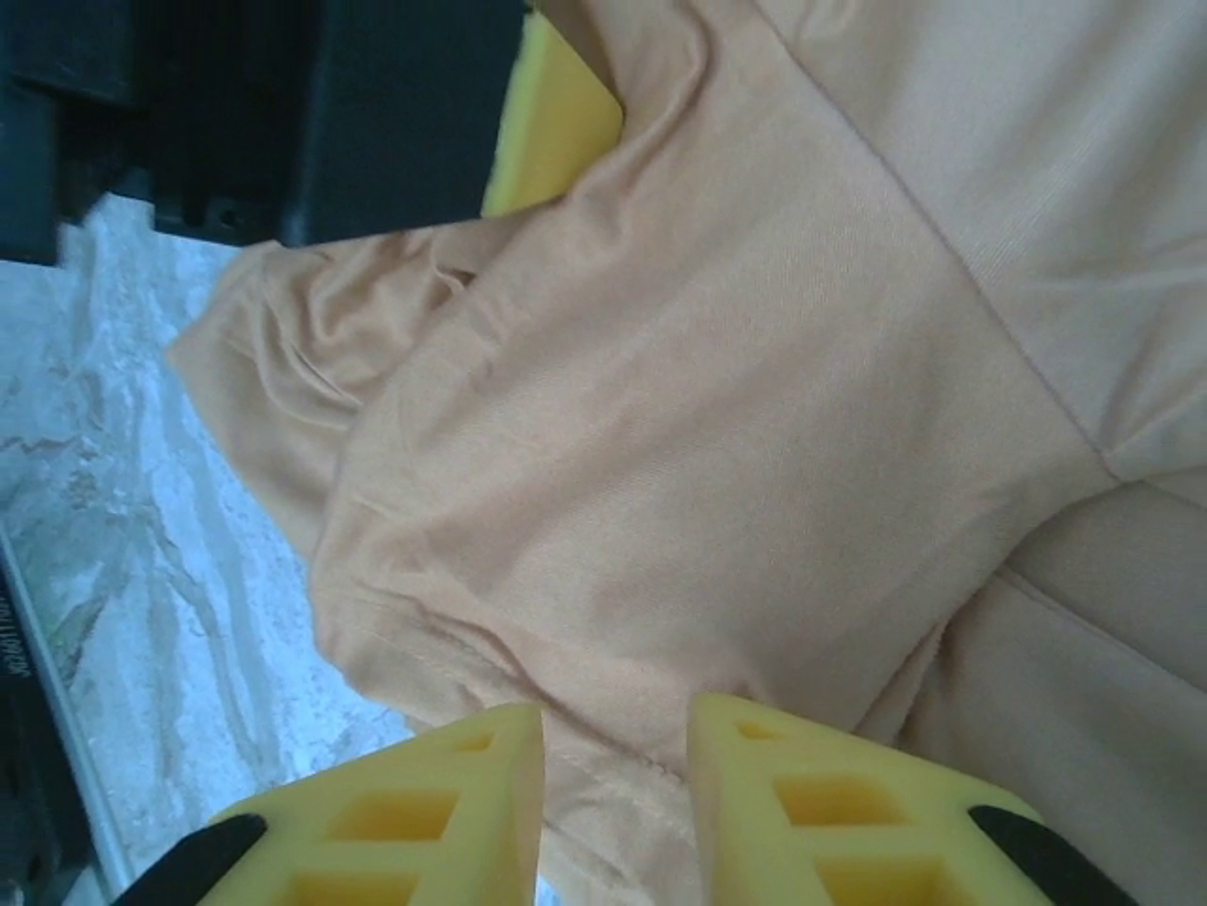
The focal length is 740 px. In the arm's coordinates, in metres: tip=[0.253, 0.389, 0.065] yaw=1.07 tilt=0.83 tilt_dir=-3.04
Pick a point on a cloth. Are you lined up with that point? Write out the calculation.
Cloth: pixel (727, 419)
Where the gripper would land, going straight down: (729, 701)
Offset right in the image ~ 0.004 m
Offset up in the image ~ 0.048 m
Image right, in the arm's axes = (cos(yaw), sin(yaw)) = (cos(1.07), sin(1.07)) = (0.480, 0.877)
Image up, in the arm's axes = (-sin(yaw), cos(yaw)) = (-0.877, 0.480)
Move = offset right * image right + offset up * image up = 0.004 * (0.480, 0.877) + 0.048 * (-0.877, 0.480) = (-0.040, 0.027) m
Target = tip + move = (0.253, 0.389) + (-0.040, 0.027) = (0.213, 0.416) m
Distance to move = sqrt((-0.040)**2 + 0.027**2) = 0.048 m
Lined up (within 0.02 m)? 0.048 >= 0.02, so no
